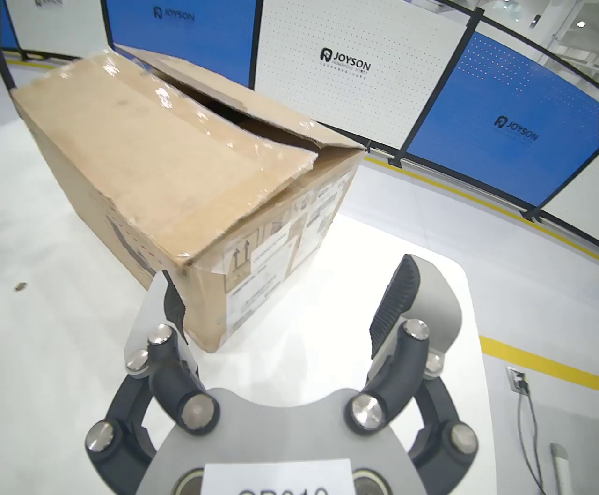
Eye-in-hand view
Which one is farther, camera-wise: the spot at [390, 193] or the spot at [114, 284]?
The spot at [390, 193].
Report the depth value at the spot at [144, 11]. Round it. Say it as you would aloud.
Six feet.
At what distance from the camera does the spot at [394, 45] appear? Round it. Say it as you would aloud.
Five feet.
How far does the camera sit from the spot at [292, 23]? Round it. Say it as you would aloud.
Five feet.
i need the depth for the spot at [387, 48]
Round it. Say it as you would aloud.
Five feet.
